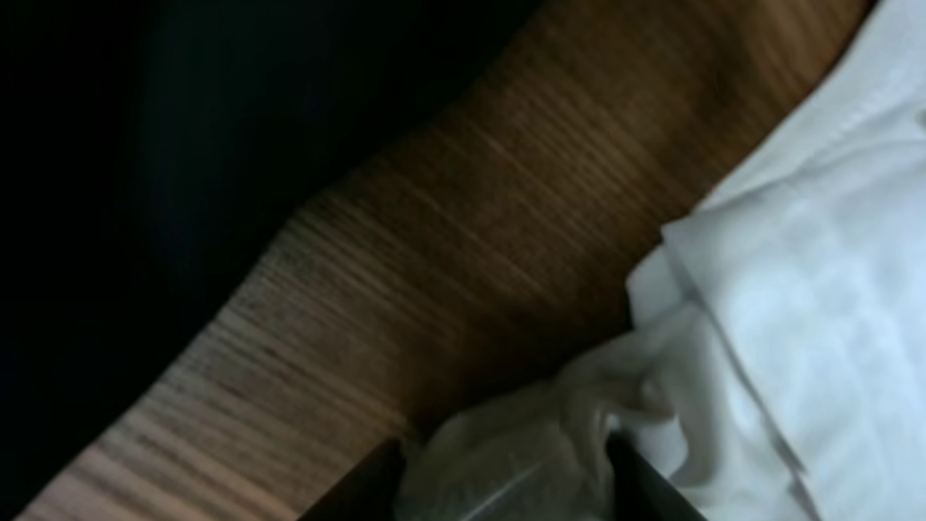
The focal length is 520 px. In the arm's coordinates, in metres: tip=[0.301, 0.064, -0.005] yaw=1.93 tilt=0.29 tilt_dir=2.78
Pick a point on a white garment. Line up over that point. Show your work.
White garment: at (806, 382)
Where the gripper would land: (503, 465)
Offset right in the picture ~ 0.067 m
Offset up in the picture ~ 0.009 m
Picture right, in the arm's axes = (cos(yaw), sin(yaw)) = (cos(1.93), sin(1.93)) = (-0.352, 0.936)
Picture up, in the arm's axes = (-sin(yaw), cos(yaw)) = (-0.936, -0.352)
Move = offset right * picture right + offset up * picture up = 0.067 * (-0.352, 0.936) + 0.009 * (-0.936, -0.352) = (-0.032, 0.060) m
Goal = tip + move = (0.301, 0.064) + (-0.032, 0.060) = (0.269, 0.124) m
Distance to move = sqrt((-0.032)**2 + 0.060**2) = 0.068 m
Lined up already (within 0.02 m)? 0.068 >= 0.02, so no
